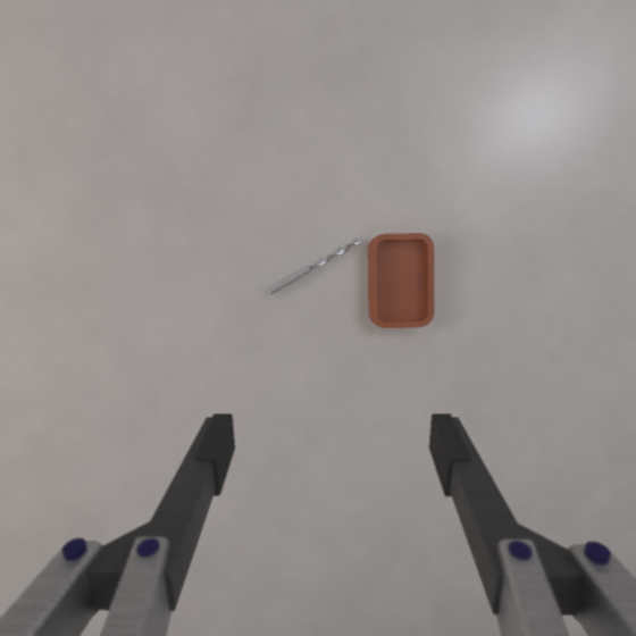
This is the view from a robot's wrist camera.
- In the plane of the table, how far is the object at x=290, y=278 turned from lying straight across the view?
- around 30 deg
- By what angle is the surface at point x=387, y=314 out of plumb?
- around 90 deg
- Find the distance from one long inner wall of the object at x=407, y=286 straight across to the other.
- around 4 cm
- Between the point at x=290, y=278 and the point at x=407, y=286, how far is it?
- around 9 cm
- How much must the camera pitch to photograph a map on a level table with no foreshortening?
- around 6 deg
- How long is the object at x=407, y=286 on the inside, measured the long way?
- around 6 cm
